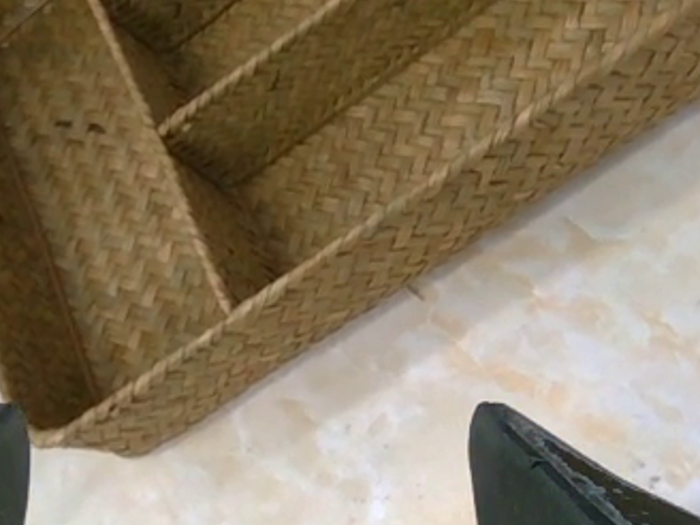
> Work out how far pixel (184, 191) is from the camera's viewpoint. (in centimetres) No need to be exact. Return JSON.
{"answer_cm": 35}
> How far is pixel (312, 502) from me, looking through this camera in centimetres? No need to be exact. Return JSON.
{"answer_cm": 35}
> Tell me the distance from the viewpoint to pixel (11, 60). (in centimetres) No need to be exact. Return JSON.
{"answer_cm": 48}
> Estimate the distance between the camera and pixel (688, 75). (in centimetres) No need to be exact. Return JSON.
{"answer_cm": 32}
> What's the depth of pixel (596, 316) in this frame in centimetres? No need to be exact. Return JSON.
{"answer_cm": 33}
